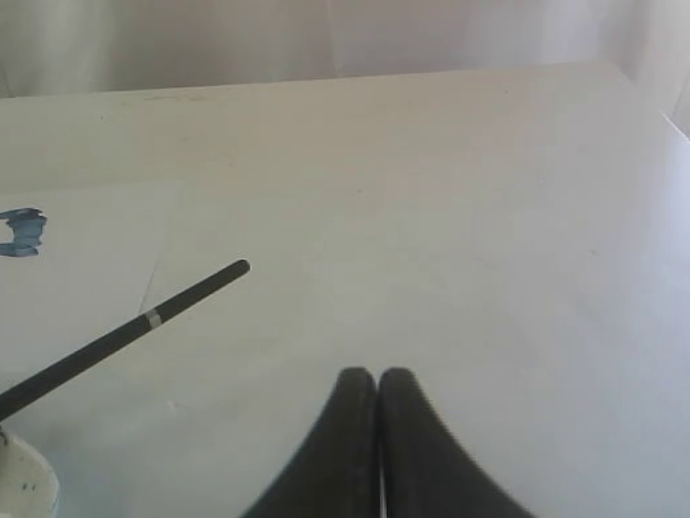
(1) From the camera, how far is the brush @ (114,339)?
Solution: Maybe 339 millimeters.
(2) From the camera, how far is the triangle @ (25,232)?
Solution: Maybe 491 millimeters.
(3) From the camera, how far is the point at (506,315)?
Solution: Maybe 384 millimeters.
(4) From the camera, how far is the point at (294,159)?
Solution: Maybe 573 millimeters.
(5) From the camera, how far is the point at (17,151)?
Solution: Maybe 609 millimeters.
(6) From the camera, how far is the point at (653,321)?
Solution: Maybe 374 millimeters.
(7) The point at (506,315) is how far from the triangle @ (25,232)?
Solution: Estimated: 351 millimeters.
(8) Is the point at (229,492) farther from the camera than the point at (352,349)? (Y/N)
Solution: N
